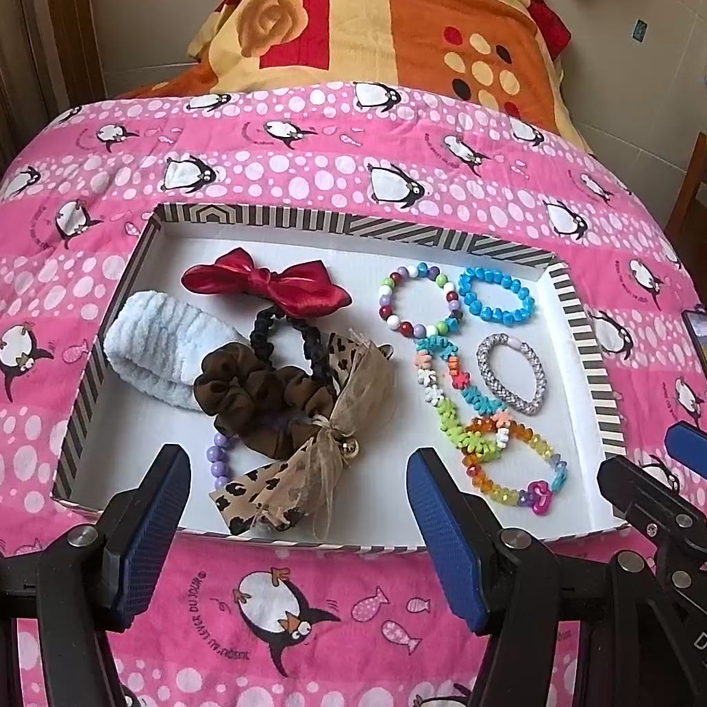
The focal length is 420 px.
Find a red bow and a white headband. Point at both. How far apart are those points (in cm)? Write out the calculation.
Red bow: at (264, 282), depth ≈ 27.3 cm
White headband: at (159, 353), depth ≈ 22.6 cm
Gap in the image plane ≈ 7.2 cm
Depth gap = 27.3 − 22.6 = 4.7 cm
Straight-line distance = √(gap in the image plane² + depth gap²) = √(7.2² + 4.7²) = 8.6 cm
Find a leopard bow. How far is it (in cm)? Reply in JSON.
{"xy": [302, 468], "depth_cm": 19.9}
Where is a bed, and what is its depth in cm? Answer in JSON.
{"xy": [302, 180], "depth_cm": 36.2}
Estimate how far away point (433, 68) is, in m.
0.43
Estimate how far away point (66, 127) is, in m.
0.40
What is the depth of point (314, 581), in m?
0.20
